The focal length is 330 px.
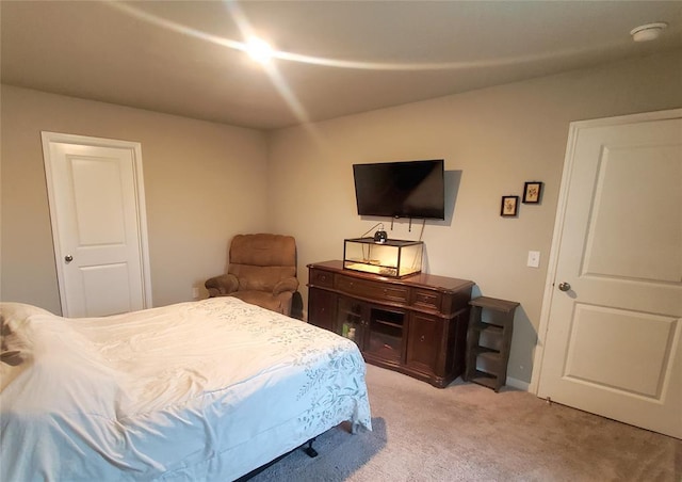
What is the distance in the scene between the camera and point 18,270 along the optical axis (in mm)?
2963

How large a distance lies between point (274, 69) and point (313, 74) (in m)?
0.29

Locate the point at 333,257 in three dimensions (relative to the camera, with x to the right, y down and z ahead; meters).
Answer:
(-0.10, 0.20, 3.97)

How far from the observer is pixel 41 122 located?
2.95m

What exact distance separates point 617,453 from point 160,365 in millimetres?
2691

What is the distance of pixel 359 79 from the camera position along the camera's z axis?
255cm

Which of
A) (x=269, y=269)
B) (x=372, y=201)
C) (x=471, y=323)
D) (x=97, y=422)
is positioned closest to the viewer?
(x=97, y=422)

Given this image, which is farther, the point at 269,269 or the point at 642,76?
the point at 269,269

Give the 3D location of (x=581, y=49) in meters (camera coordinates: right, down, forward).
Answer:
(1.47, -1.17, 2.01)

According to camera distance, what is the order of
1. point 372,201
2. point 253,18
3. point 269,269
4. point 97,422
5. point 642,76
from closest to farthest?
point 97,422 → point 253,18 → point 642,76 → point 372,201 → point 269,269

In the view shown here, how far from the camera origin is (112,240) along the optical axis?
347 cm

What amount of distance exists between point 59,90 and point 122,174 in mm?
863

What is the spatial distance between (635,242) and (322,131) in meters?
3.06

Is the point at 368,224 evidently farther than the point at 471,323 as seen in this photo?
Yes

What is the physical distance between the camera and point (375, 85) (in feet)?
8.81

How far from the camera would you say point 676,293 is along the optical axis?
208cm

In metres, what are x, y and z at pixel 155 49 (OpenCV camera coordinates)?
(-1.18, -1.22, 2.09)

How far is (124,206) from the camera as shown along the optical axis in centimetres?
351

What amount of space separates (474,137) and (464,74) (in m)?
0.57

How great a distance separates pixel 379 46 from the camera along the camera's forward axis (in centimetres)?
200

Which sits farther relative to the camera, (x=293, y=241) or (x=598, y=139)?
(x=293, y=241)

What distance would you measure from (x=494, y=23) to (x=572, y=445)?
2528 millimetres

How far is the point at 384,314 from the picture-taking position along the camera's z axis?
305cm
